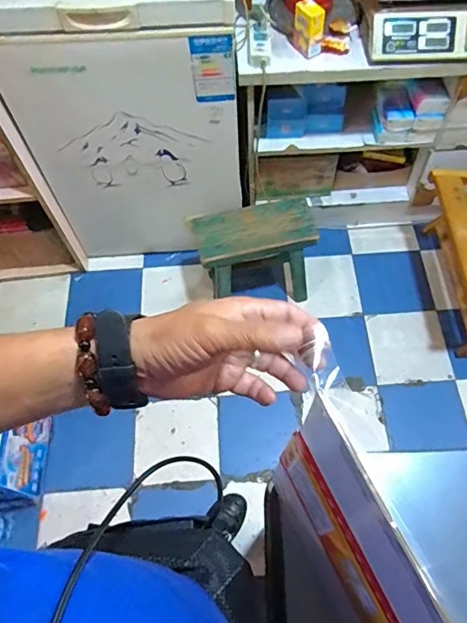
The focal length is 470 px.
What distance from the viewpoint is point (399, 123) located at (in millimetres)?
1367

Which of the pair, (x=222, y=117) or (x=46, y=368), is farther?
(x=222, y=117)

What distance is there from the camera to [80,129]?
48.03 inches

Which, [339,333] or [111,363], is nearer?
[111,363]

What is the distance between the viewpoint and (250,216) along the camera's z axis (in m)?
1.403

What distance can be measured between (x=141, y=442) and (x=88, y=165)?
79.8 cm

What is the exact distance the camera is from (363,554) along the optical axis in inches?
13.78

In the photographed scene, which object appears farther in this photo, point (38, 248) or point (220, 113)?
point (38, 248)

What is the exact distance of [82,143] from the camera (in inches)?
49.43

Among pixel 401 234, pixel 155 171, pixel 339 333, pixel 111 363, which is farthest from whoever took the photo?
pixel 401 234

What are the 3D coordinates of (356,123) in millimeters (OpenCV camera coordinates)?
(375, -568, 1436)

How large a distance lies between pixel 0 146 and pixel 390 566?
1.307 m

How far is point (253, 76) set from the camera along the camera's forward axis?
118.7cm

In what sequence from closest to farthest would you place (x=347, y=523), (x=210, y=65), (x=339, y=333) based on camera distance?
(x=347, y=523) < (x=210, y=65) < (x=339, y=333)

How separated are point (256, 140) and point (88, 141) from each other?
0.471 meters

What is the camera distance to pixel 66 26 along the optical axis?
1.009m

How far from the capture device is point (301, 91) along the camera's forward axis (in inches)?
52.31

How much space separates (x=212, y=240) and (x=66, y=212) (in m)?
0.454

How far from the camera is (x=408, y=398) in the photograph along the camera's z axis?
140.9 centimetres

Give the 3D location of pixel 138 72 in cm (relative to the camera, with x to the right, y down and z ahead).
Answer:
(-21.1, -53.6, 109.5)

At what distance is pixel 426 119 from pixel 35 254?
1.277 meters

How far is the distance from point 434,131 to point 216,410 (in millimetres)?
1039

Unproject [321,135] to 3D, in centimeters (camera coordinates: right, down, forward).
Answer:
(27.3, -53.8, 145.3)
